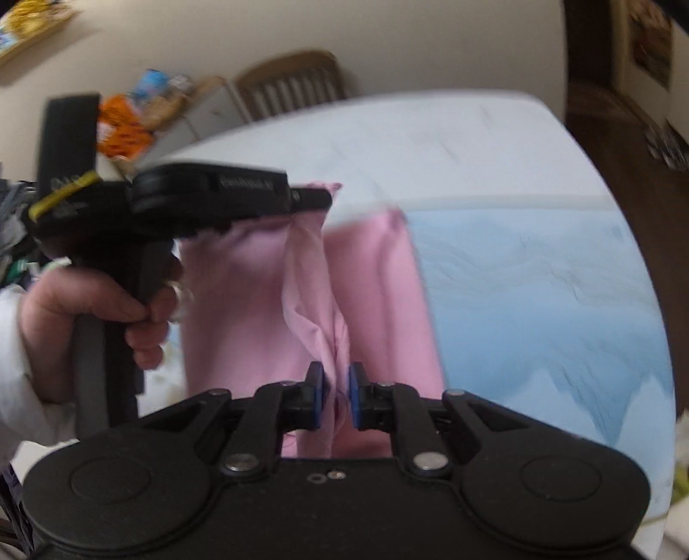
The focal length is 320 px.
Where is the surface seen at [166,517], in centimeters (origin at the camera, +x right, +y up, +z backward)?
(-2.7, -3.4, -3.7)

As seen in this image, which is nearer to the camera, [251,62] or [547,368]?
[547,368]

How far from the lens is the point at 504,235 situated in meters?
0.24

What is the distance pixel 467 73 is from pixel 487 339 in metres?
1.07

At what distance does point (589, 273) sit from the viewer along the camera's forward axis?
198mm

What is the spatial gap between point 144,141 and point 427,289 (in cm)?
93.6

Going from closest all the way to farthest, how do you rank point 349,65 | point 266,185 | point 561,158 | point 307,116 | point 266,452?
point 266,452, point 266,185, point 561,158, point 307,116, point 349,65

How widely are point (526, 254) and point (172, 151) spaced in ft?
3.36

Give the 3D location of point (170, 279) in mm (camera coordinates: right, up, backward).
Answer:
(-94, 12, -168)

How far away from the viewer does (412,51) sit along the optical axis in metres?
0.82

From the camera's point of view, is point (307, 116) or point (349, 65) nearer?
point (307, 116)

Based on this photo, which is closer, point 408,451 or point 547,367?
point 408,451

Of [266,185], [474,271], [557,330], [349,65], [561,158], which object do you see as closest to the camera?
[266,185]

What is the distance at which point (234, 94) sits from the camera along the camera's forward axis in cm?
109.6

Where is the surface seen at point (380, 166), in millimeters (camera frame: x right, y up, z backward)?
(51, 154, -348)

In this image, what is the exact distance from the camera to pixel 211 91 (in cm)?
98.0

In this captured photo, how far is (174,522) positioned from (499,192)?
33.0 cm

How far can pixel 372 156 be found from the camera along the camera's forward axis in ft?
1.20

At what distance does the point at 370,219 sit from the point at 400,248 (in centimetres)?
5.0

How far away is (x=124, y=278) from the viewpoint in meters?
0.14

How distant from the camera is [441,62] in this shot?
2.708 ft

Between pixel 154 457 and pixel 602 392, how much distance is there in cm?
23.4

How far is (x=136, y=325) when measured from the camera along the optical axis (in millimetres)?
149
